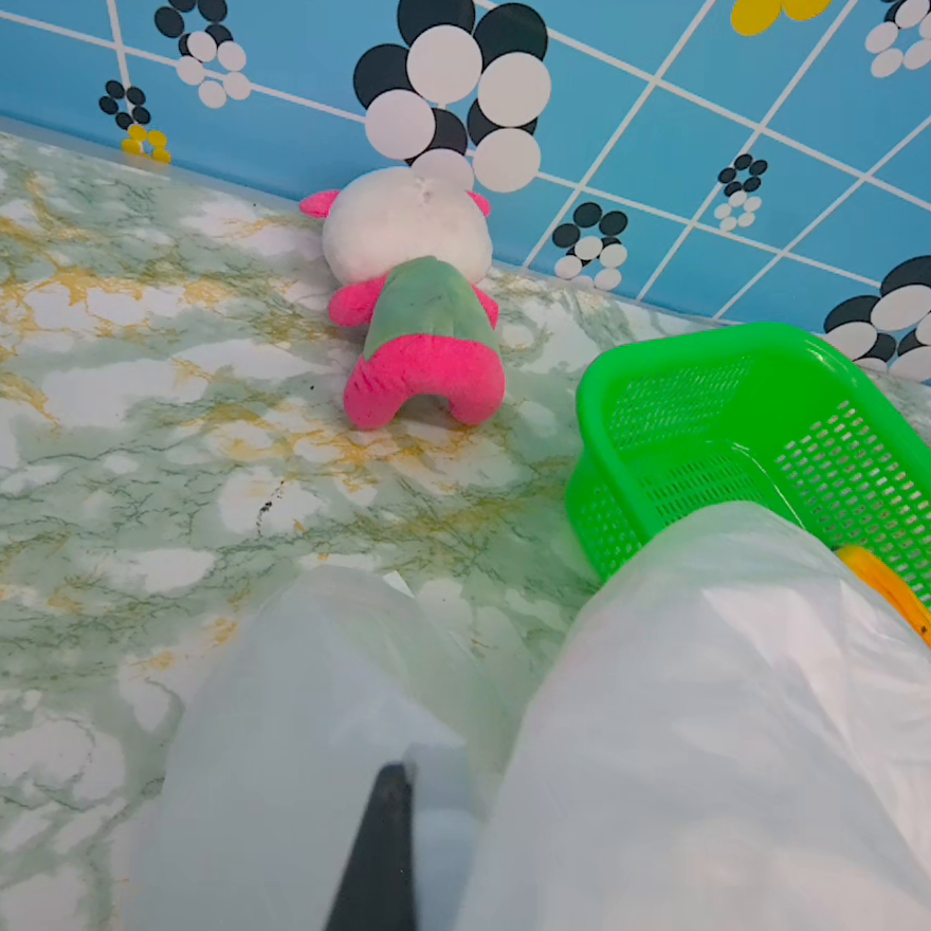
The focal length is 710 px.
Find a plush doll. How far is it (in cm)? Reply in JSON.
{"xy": [404, 227], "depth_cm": 47.9}
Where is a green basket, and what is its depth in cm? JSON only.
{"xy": [743, 413], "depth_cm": 54.8}
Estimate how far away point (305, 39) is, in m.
0.512
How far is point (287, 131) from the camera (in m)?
0.561
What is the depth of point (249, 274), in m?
0.515
